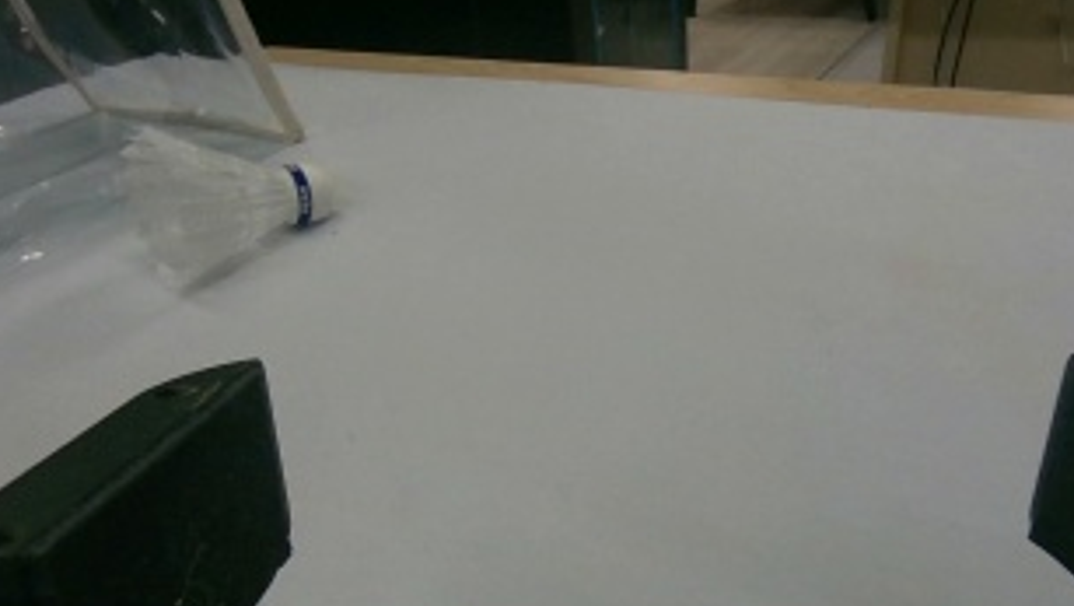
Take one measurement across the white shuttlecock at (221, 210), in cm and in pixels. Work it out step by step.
Physical size ≈ 5.0 cm
Edge pixels: (207, 274), (233, 158)
Apparent size = √((233 - 207)² + (274 - 158)²) = 119 px
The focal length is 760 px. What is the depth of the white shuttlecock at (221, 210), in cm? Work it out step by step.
Distance from the camera = focal length · physical size / apparent size = 760 · 5.0 / 119 = 31.9 cm
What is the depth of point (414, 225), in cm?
33.7
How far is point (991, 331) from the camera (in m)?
0.234
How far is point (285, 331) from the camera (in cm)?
28.0
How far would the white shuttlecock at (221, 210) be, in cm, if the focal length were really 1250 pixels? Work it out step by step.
Distance from the camera = focal length · physical size / apparent size = 1250 · 5.0 / 119 = 52.5 cm
